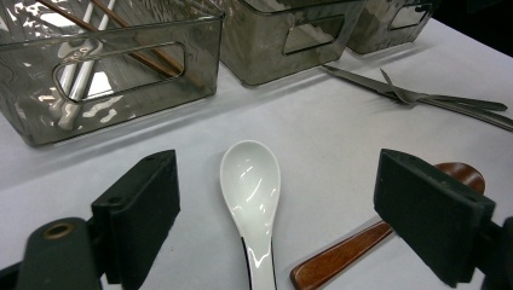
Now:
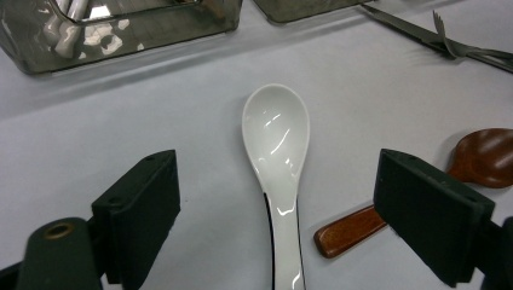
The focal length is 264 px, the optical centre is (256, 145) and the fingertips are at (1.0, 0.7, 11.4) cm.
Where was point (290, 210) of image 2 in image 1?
[266, 252]
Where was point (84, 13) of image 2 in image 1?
[84, 94]
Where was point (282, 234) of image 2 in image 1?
[259, 274]
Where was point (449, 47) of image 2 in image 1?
[399, 95]
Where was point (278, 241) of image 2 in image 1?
[256, 281]
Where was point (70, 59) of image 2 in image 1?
[70, 131]
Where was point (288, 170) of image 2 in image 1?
[262, 215]
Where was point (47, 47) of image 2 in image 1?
[51, 123]
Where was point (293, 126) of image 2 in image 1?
[265, 175]
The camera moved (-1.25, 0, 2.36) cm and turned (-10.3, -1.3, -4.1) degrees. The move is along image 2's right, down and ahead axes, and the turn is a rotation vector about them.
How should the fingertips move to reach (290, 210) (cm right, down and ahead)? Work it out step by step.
Same point in image 1: (266, 252)
Lens distortion: small
With the camera's turn undone = (266, 252) rotated by (10.3, 1.3, 4.1) degrees = (266, 201)
Parallax in x = 266 − 290 = -24 px
Pixels from centre = 266 − 256 = 10 px
Depth = (focal length × move right − pixels from centre × move ahead) / parallax = (264 × (-1.25) − 10 × 2.36) / (-24) = (-330 − 23.6) / (-24) = -353.6 / (-24) = 14.7 cm
Right of the camera = (x − centre x) × depth / focal length = (290 − 256) × 14.7 / 264 = 1.9 cm
Down from the camera = (y − centre y) × depth / focal length = (210 − 145) × 14.7 / 264 = 3.6 cm
From the fingertips = (right, down, depth) − fingertips = (1.9, 3.6, 14.7) − (1.0, 0.7, 11.4) = (0.9, 2.9, 3.3) cm
Between the fingers? no
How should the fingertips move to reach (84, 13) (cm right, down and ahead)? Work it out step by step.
Same point in image 1: (84, 94)
Lens distortion: small
With the camera's turn undone = (84, 94) rotated by (10.3, 1.3, 4.1) degrees = (89, 31)
Parallax in y = 31 − 13 = 18 px
Pixels from centre = 31 − 145 = -114 px
Depth = (focal length × move down − pixels from centre × move ahead) / parallax = (264 × 0 − (-114) × 2.36) / 18 = (0 − (-269.04)) / 18 = 269.04 / 18 = 14.9 cm
Right of the camera ≈ -9.9 cm
Down from the camera ≈ -7.5 cm
From the fingertips = (right, down, depth) − fingertips = (-9.9, -7.5, 14.9) − (1.0, 0.7, 11.4) = (-10.9, -8.2, 3.5) cm
Between the fingers? no
